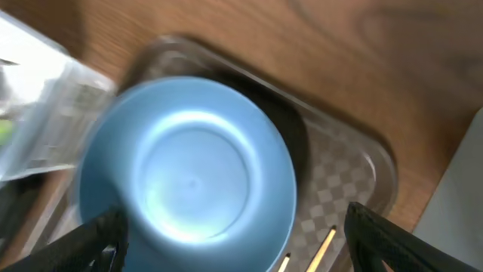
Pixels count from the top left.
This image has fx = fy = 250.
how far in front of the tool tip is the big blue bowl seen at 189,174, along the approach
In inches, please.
5.8 in
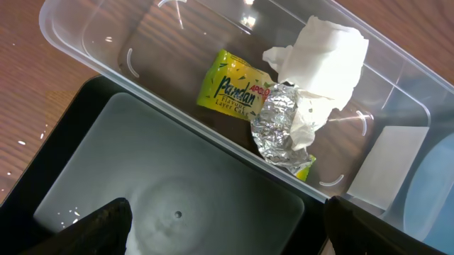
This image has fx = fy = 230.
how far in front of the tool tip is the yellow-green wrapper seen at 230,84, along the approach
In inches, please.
5.7 in
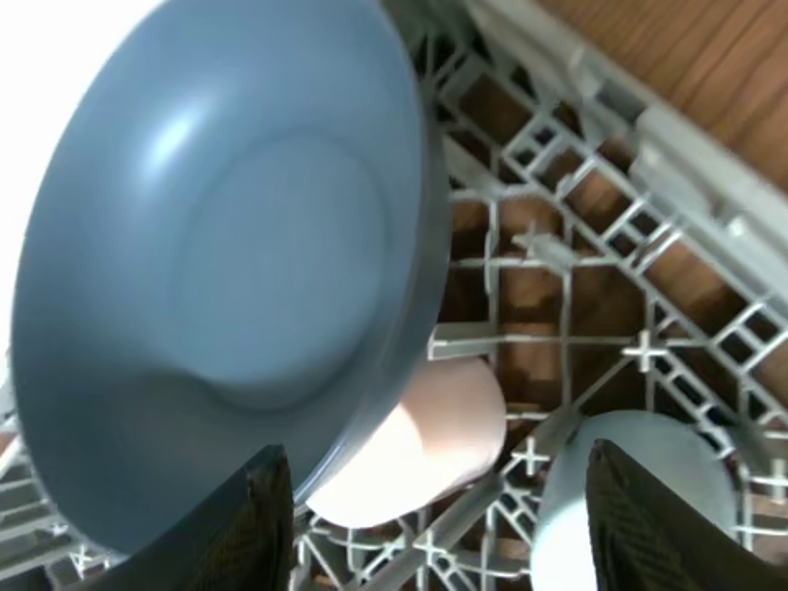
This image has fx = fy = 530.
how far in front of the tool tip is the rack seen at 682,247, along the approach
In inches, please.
6.4 in
